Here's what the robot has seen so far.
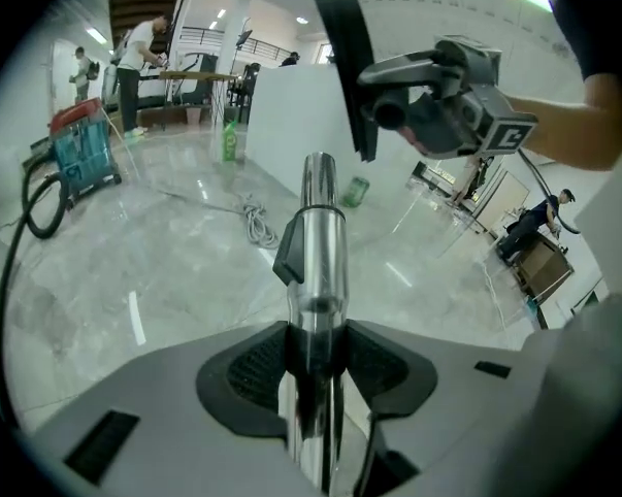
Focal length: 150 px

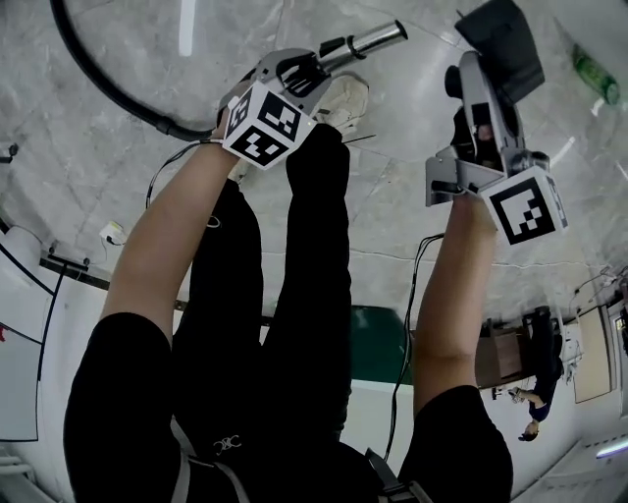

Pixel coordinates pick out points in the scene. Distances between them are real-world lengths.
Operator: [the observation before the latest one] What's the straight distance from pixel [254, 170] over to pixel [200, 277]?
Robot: 0.731 m.
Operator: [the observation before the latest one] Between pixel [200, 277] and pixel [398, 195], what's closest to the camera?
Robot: Pixel [200, 277].
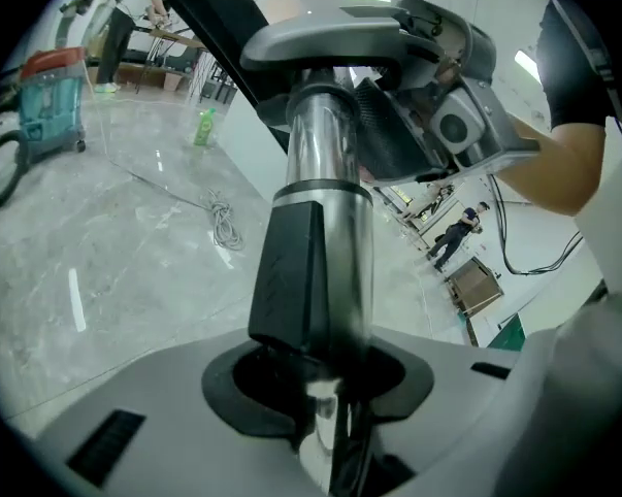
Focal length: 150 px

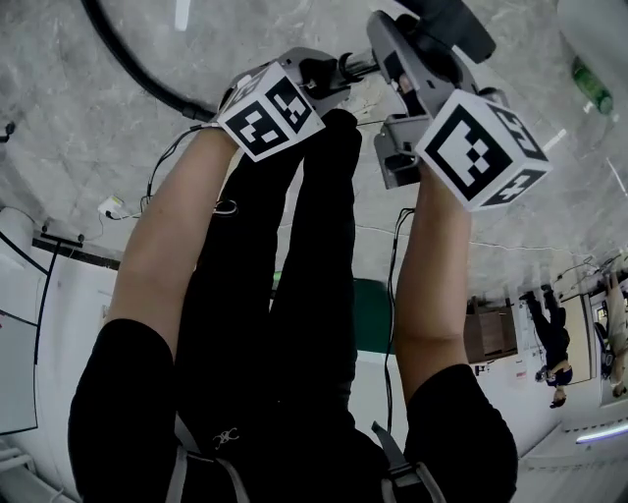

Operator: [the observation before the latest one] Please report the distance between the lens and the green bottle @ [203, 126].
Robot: 0.654 m.
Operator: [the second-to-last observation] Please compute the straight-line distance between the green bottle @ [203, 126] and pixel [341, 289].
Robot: 1.119 m.
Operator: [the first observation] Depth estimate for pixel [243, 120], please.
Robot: 2.557 m.
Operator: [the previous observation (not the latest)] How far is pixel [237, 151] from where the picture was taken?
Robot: 0.773 m.
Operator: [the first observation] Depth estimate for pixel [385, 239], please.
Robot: 0.673 m.
